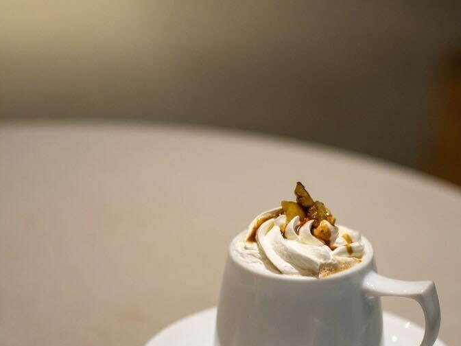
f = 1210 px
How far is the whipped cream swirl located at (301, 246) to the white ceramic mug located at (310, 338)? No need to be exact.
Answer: 0.04 m.
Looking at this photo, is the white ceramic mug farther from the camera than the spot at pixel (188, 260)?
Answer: No.
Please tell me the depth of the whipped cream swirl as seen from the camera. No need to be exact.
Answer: 0.54 m.
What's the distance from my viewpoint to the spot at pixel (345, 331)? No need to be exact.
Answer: 0.54 m.
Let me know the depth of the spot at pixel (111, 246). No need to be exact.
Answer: 0.75 m.
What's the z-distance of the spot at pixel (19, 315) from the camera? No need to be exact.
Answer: 0.66 m.
